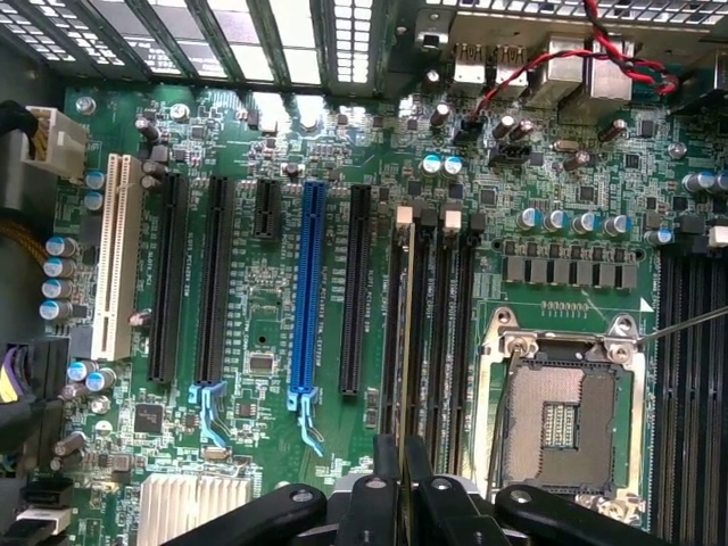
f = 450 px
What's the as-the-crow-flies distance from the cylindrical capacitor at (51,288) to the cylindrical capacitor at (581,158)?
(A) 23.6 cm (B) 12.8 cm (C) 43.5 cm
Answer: (A) 23.6 cm
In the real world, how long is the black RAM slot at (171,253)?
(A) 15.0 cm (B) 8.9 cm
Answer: (B) 8.9 cm
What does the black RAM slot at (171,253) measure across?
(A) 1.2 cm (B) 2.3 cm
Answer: (A) 1.2 cm
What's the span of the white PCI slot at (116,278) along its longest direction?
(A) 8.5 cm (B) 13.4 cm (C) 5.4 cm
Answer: (A) 8.5 cm
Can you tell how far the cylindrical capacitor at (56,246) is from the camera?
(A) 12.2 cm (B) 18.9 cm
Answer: (B) 18.9 cm
